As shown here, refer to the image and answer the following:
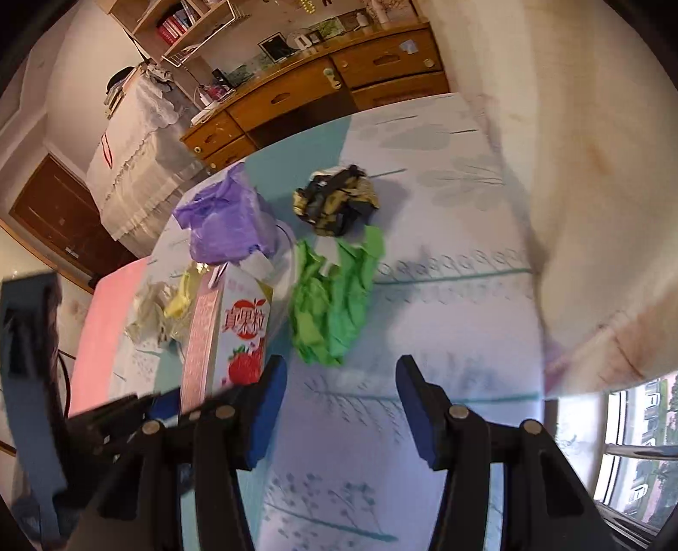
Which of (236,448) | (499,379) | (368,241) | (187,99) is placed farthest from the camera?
(187,99)

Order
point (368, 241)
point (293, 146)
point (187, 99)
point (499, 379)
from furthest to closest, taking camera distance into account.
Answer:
1. point (187, 99)
2. point (293, 146)
3. point (368, 241)
4. point (499, 379)

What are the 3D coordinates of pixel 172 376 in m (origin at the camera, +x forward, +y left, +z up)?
(0.261, 0.207, -0.122)

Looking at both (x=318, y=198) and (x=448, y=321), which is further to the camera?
(x=318, y=198)

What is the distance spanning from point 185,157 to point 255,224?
1287 mm

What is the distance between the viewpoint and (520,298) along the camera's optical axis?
145 millimetres

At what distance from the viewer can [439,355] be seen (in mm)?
154

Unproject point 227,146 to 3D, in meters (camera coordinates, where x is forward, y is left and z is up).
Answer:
(1.040, 0.514, 0.606)

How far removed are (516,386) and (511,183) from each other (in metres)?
0.172

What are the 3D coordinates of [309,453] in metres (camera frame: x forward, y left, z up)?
(0.155, 0.021, -0.125)

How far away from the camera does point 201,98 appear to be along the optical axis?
36.44 inches

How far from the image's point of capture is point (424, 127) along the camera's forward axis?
27.8 cm

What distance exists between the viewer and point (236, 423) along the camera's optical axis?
0.226ft

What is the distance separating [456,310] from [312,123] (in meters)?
0.995

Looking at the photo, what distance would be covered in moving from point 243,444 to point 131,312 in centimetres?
53.8

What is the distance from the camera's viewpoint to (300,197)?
0.217m

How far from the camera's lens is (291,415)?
17.6 centimetres

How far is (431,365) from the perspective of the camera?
153mm

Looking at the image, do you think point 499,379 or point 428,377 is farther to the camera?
point 428,377

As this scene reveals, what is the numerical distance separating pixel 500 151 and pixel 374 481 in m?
0.311

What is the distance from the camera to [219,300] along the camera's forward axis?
0.526 feet

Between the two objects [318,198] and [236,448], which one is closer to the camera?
[236,448]

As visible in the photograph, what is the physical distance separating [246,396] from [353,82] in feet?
3.133
